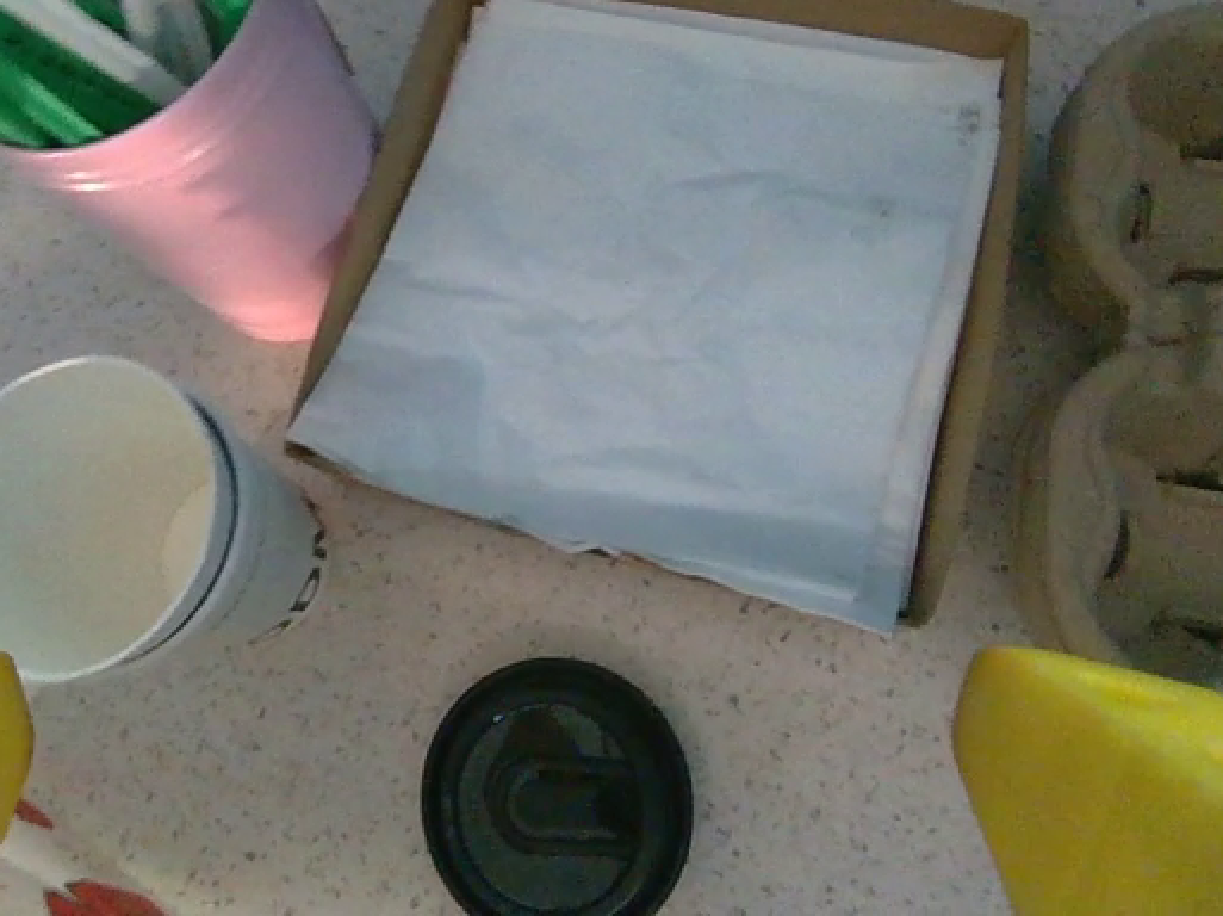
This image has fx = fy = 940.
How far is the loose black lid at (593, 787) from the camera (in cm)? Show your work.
Real span ≈ 8.8 cm
Edge pixels: (420, 787), (692, 787)
Span in the image = 692 − 420 = 272 px
Distance = focal length × real span ÷ span in the image = 940 × 8.8 ÷ 272 = 30.4 cm
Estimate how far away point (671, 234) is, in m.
0.345
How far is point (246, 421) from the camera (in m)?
0.389
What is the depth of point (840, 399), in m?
0.313
